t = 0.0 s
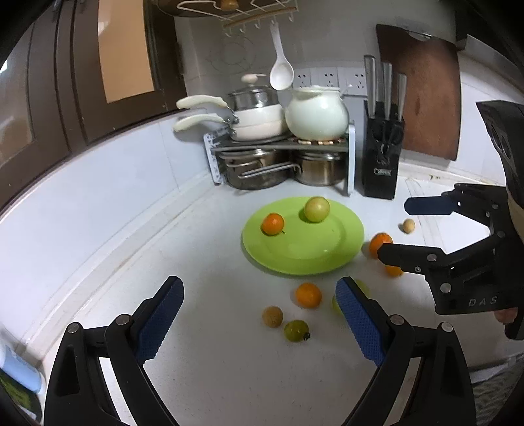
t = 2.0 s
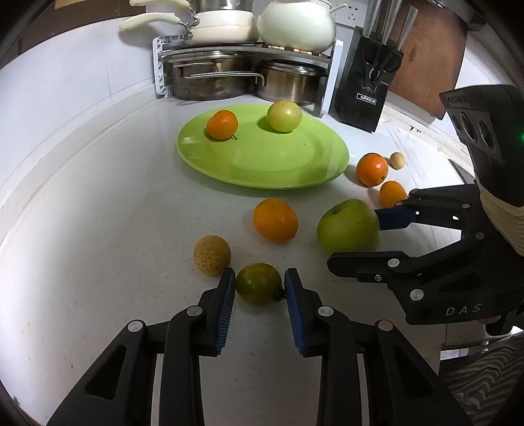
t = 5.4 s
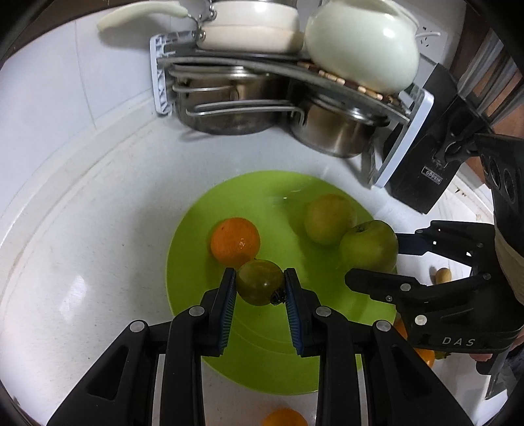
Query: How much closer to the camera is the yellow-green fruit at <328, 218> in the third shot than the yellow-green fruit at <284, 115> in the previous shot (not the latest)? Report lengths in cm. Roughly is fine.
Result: 8
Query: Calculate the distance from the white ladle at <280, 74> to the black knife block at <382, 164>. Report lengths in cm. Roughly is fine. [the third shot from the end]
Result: 34
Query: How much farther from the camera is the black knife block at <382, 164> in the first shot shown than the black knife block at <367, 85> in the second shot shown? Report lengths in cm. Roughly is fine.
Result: 11
